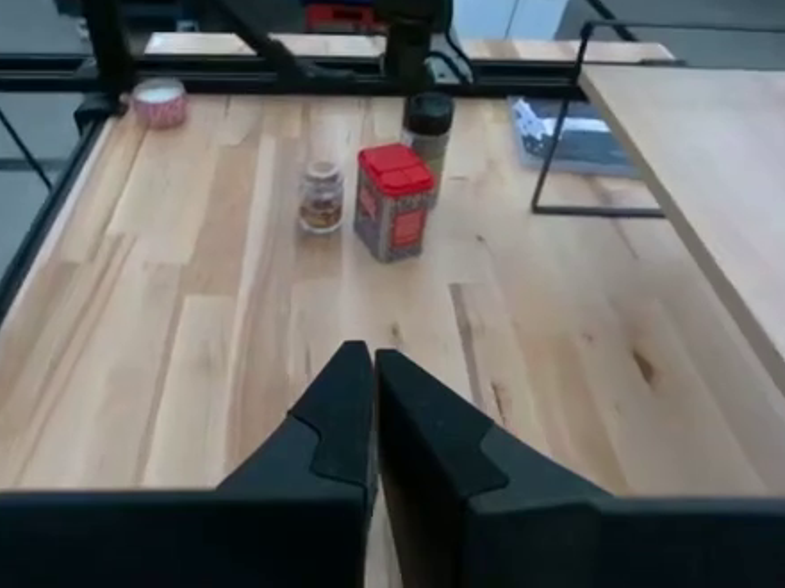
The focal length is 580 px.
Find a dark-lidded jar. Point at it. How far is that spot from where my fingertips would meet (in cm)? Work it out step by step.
Where the fingertips would meet: at (374, 370), depth ≈ 10.9 cm
Dark-lidded jar: at (429, 107), depth ≈ 50.3 cm
Forward = object depth - fingertip depth = 50.3 - 10.9 = 39.4 cm
Right of the fingertips ≈ 8.6 cm
Down from the fingertips ≈ -16.1 cm
Distance = √(forward² + right² + down²) = √(39.4² + 8.6² + (-16.1)²) = 43.4 cm
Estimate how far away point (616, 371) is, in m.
0.433
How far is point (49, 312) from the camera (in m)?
0.467
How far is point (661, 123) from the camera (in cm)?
40.8
